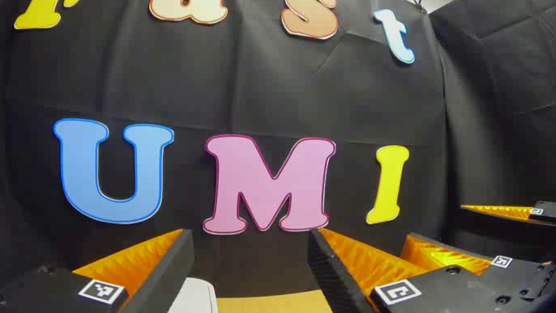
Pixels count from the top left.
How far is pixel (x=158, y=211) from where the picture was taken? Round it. It's 62 centimetres away.
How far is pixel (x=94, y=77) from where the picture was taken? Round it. It's 52 centimetres away.
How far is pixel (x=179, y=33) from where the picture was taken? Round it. It's 59 centimetres away.
